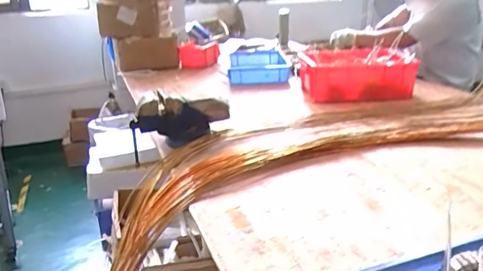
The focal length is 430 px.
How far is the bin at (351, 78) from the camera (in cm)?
163.0
